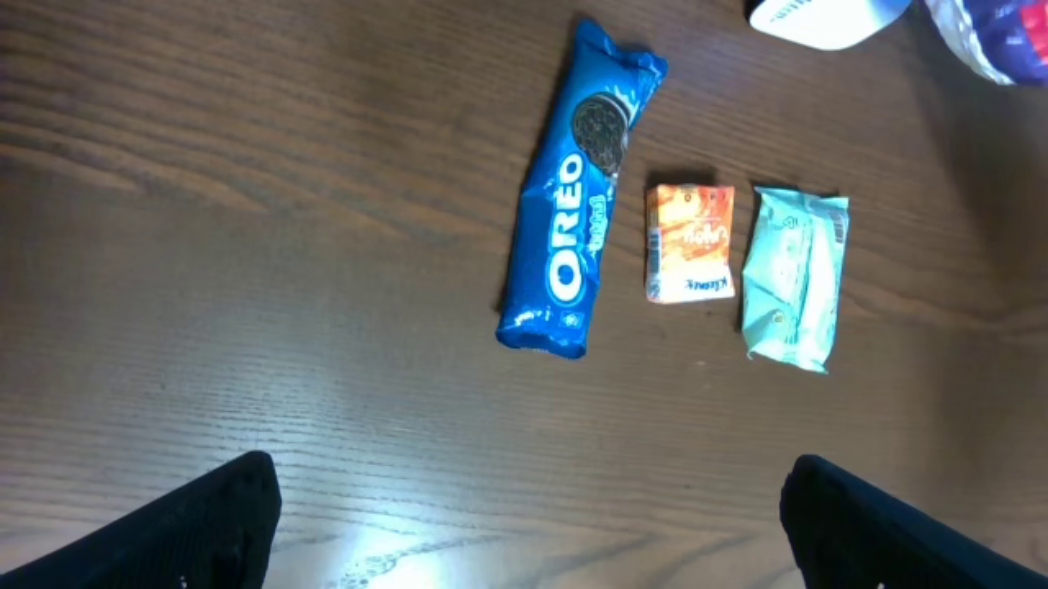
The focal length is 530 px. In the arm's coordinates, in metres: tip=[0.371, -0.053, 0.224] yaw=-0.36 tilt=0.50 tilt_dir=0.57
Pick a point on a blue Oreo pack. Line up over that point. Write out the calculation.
Blue Oreo pack: at (616, 76)
Spot straight below the gripper: (405, 329)
Error right in the picture ≈ 0.119 m
Error up in the picture ≈ 0.149 m
Picture right, in the arm's axes = (cos(yaw), sin(yaw)) = (cos(-0.36), sin(-0.36)) = (0.936, -0.352)
Picture up, in the arm's axes = (-sin(yaw), cos(yaw)) = (0.352, 0.936)
Move = error right × picture right + error up × picture up = 0.119 × (0.936, -0.352) + 0.149 × (0.352, 0.936) = (0.164, 0.098) m
New position = tip + move = (0.371, -0.053) + (0.164, 0.098) = (0.535, 0.045) m
Length of the move = √(0.164² + 0.098²) = 0.191 m
Lined up before moving (within 0.02 m)? 0.191 ≥ 0.02, so no
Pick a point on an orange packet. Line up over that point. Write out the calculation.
Orange packet: at (690, 210)
Spot straight below the gripper: (405, 329)
Error right in the picture ≈ 0.171 m
Error up in the picture ≈ 0.074 m
Picture right, in the arm's axes = (cos(yaw), sin(yaw)) = (cos(-0.36), sin(-0.36)) = (0.936, -0.352)
Picture up, in the arm's axes = (-sin(yaw), cos(yaw)) = (0.352, 0.936)
Move = error right × picture right + error up × picture up = 0.171 × (0.936, -0.352) + 0.074 × (0.352, 0.936) = (0.186, 0.009) m
New position = tip + move = (0.371, -0.053) + (0.186, 0.009) = (0.557, -0.044) m
Length of the move = √(0.186² + 0.009²) = 0.186 m
Lined up before moving (within 0.02 m)? 0.186 ≥ 0.02, so no
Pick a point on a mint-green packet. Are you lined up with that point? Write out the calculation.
Mint-green packet: at (795, 262)
Spot straight below the gripper: (405, 329)
Error right in the picture ≈ 0.254 m
Error up in the picture ≈ 0.042 m
Picture right, in the arm's axes = (cos(yaw), sin(yaw)) = (cos(-0.36), sin(-0.36)) = (0.936, -0.352)
Picture up, in the arm's axes = (-sin(yaw), cos(yaw)) = (0.352, 0.936)
Move = error right × picture right + error up × picture up = 0.254 × (0.936, -0.352) + 0.042 × (0.352, 0.936) = (0.253, -0.050) m
New position = tip + move = (0.371, -0.053) + (0.253, -0.050) = (0.624, -0.103) m
Length of the move = √(0.253² + (-0.050)²) = 0.258 m
Lined up (within 0.02 m)? 0.258 ≥ 0.02, so no
